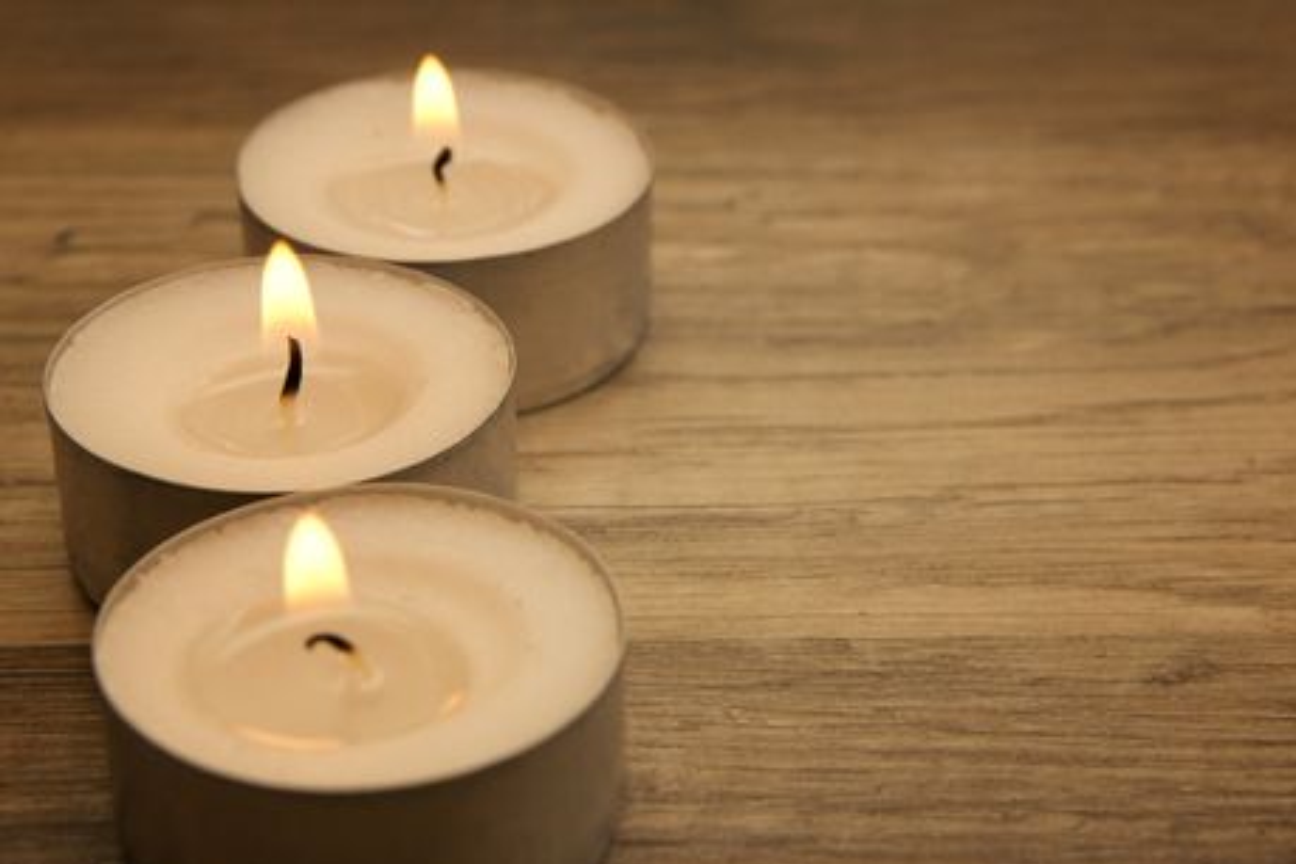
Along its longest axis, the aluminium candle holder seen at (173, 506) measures 3.5 cm.
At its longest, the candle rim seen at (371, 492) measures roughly 4.0 cm.
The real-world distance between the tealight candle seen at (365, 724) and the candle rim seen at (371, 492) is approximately 2.6 cm.
